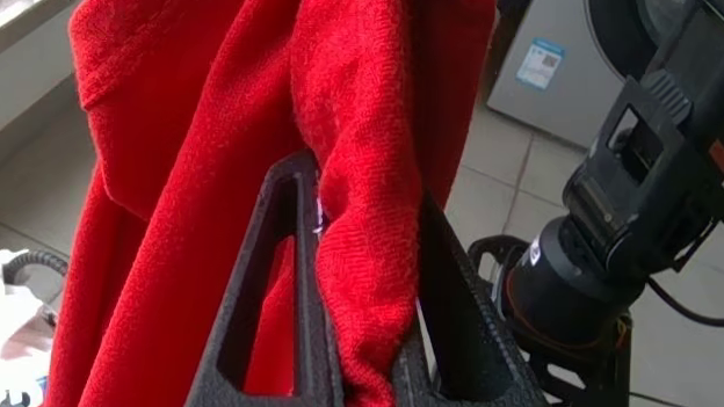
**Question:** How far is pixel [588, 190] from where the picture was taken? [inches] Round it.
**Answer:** 22 inches.

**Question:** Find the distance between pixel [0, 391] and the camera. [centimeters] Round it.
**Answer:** 60 centimeters.

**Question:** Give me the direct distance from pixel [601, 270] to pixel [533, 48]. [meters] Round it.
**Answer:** 1.05 meters.

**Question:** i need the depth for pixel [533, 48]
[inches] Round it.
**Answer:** 61 inches.

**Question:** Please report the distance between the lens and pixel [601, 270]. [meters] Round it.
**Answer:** 0.56 meters.

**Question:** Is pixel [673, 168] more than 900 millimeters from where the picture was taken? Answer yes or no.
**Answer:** No.

